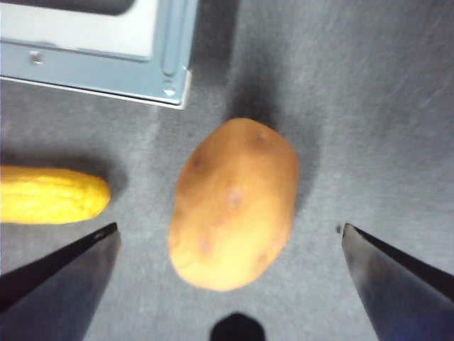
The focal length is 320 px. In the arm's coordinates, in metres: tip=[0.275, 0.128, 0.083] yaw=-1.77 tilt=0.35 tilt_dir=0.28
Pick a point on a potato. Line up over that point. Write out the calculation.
Potato: pixel (230, 226)
Going straight down, the gripper lands at: (239, 220)
Gap right in the image ≈ -0.005 m
Gap up in the image ≈ -0.003 m
Image right, in the arm's axes = (cos(yaw), sin(yaw)) = (cos(-1.77), sin(-1.77)) = (-0.198, -0.980)
Image up, in the arm's axes = (-sin(yaw), cos(yaw)) = (0.980, -0.198)
Move = gap right · image right + gap up · image up = -0.005 · (-0.198, -0.980) + (-0.003) · (0.980, -0.198) = (-0.002, 0.005) m
New position = tip + move = (0.275, 0.128) + (-0.002, 0.005) = (0.273, 0.133) m
Distance to move = √((-0.002)² + 0.005²) = 0.005 m
Already lined up (within 0.02 m)? 0.005 < 0.02, so yes
